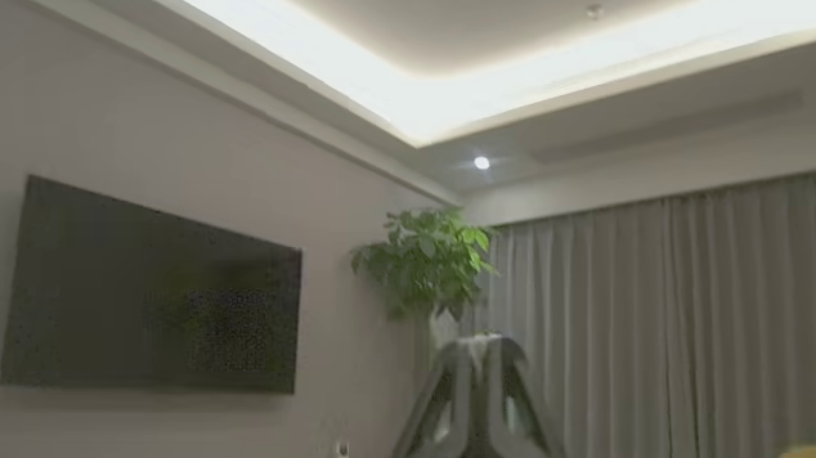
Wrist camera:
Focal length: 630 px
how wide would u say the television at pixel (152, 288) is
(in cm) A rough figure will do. 69cm
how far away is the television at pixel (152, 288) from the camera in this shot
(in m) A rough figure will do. 2.41m
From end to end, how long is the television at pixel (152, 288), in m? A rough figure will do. 1.14m
